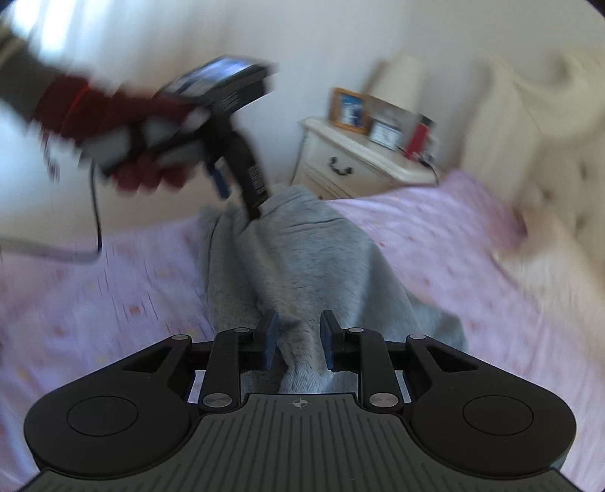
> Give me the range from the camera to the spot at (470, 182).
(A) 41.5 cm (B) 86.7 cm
B
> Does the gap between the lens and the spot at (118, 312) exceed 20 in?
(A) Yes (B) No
B
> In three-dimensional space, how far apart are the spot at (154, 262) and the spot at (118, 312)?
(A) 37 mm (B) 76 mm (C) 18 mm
B
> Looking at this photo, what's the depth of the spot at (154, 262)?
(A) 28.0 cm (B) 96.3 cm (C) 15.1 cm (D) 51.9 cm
A
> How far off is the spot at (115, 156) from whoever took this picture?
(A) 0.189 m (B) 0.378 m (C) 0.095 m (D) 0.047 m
A
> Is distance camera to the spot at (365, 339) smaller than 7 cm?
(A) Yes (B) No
B
